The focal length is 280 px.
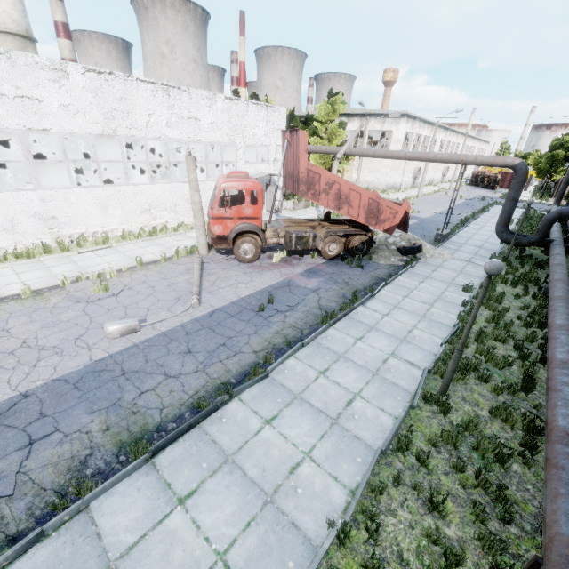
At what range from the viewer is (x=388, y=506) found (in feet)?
15.3

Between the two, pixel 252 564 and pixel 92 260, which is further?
pixel 92 260

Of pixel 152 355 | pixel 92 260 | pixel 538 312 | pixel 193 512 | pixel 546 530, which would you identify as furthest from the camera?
pixel 92 260

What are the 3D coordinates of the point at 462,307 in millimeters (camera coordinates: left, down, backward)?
(-6897, 877, -11008)

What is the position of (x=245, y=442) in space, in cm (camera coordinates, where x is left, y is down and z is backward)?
(75, 306, -551)

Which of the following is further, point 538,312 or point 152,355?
point 538,312

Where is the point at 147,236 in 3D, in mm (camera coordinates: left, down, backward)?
(7816, -2706, -16188)

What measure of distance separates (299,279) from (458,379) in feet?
22.6

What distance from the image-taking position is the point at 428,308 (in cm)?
1078

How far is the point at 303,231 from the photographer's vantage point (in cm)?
1390

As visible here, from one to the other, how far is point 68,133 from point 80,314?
9.77 meters

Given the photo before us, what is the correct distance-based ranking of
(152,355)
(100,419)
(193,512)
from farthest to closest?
(152,355), (100,419), (193,512)

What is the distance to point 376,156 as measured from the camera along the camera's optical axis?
20109 mm

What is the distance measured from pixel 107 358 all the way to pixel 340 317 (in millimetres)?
6894

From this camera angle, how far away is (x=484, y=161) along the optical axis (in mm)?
16297

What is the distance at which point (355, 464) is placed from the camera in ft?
17.2

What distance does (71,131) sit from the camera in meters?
13.4

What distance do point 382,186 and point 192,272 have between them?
37.3 meters

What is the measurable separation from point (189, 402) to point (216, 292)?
5.26 metres

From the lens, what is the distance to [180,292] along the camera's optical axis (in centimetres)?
1073

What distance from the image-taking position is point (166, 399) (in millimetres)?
6309

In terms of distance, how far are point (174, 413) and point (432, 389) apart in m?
6.06

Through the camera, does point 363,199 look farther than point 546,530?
Yes
